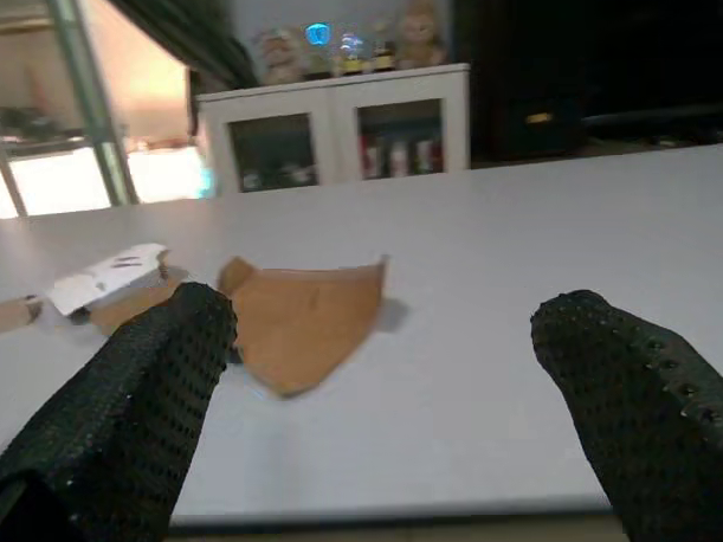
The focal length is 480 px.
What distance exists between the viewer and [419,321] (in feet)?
1.175

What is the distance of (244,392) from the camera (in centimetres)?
29.8

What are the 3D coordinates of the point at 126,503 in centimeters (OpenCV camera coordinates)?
(-3.1, 3.0, 6.1)

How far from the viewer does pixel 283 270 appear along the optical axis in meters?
0.450

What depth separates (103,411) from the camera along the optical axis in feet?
0.196

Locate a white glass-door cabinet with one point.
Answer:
(344, 139)

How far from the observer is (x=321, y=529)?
0.212 meters

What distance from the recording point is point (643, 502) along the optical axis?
7.3 cm

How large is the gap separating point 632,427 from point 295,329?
0.978ft

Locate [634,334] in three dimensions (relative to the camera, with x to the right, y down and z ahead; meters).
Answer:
(0.045, 0.010, 0.078)

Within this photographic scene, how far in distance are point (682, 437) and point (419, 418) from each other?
20.5 centimetres

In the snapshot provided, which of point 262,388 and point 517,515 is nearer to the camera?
point 517,515

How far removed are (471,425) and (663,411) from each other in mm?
193

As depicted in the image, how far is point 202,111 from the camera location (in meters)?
1.189

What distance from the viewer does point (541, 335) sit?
0.104 m

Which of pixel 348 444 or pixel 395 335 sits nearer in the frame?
pixel 348 444

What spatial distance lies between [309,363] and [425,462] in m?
0.110

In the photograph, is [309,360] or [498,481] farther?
[309,360]
